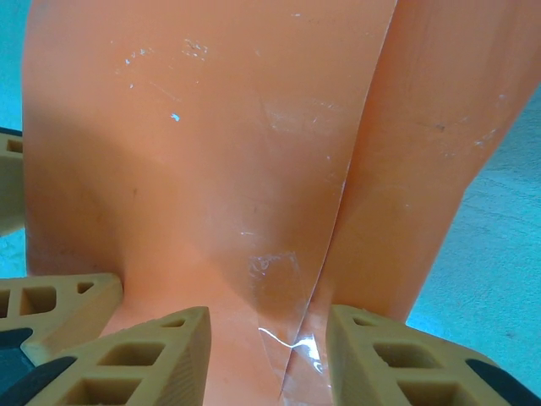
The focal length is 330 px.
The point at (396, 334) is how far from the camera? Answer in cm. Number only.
7
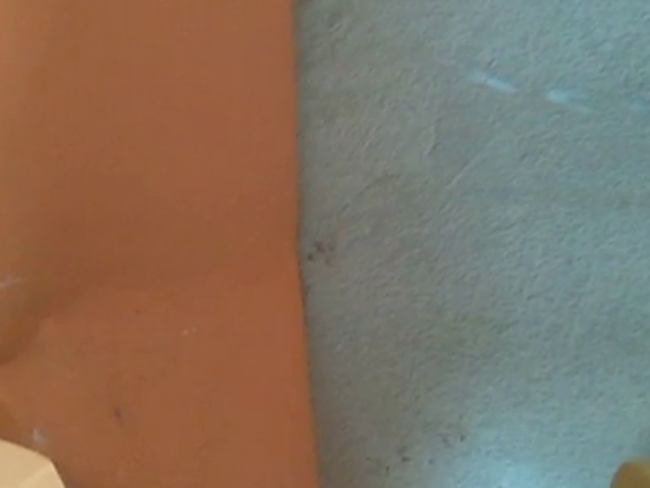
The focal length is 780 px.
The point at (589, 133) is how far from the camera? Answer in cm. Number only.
11
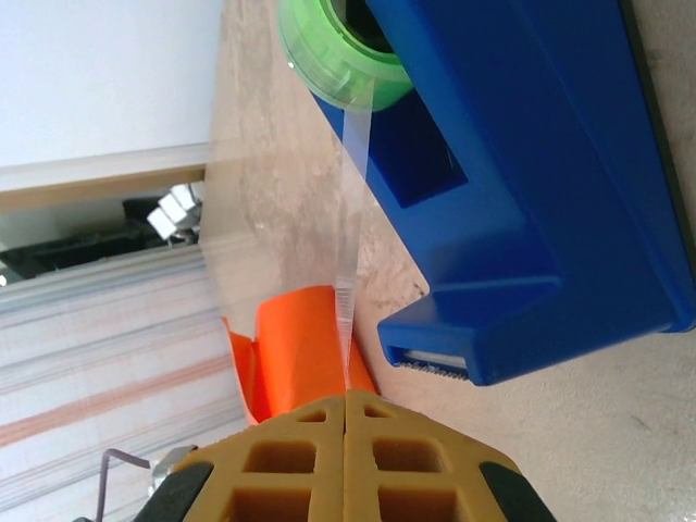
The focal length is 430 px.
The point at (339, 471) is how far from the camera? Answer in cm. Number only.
6
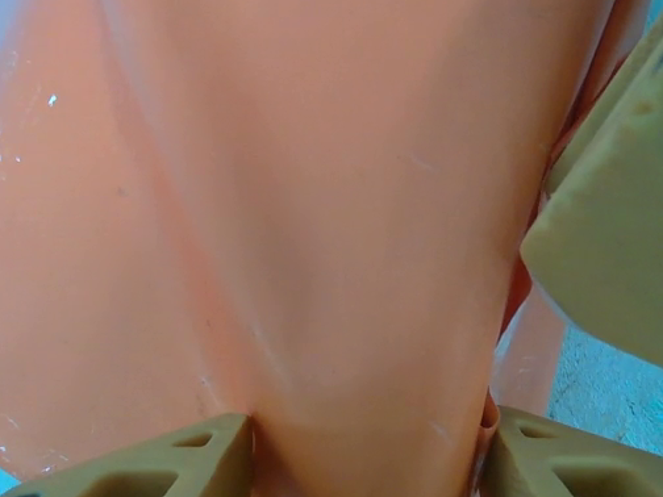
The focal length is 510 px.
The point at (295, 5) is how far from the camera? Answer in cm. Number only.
10
